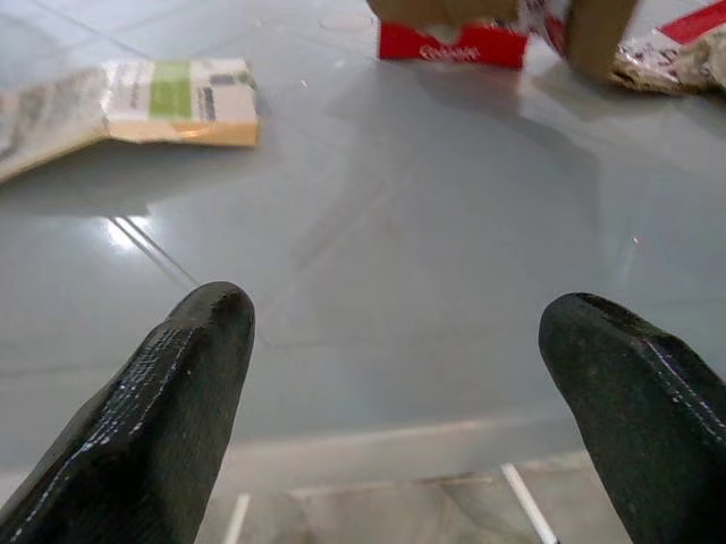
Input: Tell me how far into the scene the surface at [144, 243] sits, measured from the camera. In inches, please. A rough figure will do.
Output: 8 in.
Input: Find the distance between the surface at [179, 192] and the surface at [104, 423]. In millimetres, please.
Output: 192 mm.
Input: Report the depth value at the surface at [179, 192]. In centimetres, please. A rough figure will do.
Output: 23 cm.
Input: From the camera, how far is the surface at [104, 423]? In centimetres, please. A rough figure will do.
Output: 6 cm.
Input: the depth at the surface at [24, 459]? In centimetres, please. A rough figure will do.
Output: 13 cm.
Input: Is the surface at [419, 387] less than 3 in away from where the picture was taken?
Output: Nope.
